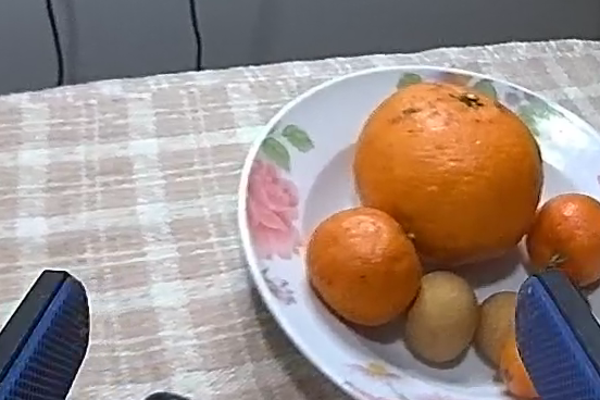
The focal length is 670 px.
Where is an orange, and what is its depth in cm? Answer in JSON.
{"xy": [445, 160], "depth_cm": 22.6}
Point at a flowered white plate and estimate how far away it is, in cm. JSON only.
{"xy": [300, 160], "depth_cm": 26.5}
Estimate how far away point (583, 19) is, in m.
0.681
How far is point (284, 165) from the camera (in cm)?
25.8
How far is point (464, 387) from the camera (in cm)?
20.7
